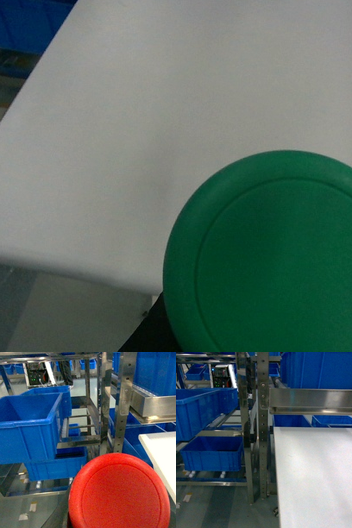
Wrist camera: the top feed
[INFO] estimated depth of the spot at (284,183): 6.0 cm
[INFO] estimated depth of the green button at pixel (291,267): 5.9 cm
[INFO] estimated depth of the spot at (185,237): 6.2 cm
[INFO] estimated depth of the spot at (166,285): 6.6 cm
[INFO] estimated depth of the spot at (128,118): 30.9 cm
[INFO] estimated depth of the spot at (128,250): 24.7 cm
